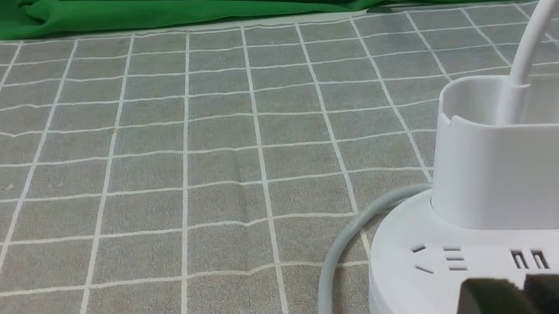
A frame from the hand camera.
The spot at (111, 131) is how far from the camera?

47.1 cm.

Could you estimate how far the spot at (14, 96) is from the camera?

52.0 cm.

For this image, is the spot at (230, 82) less than 20 cm away from the camera? (Y/N)

N.

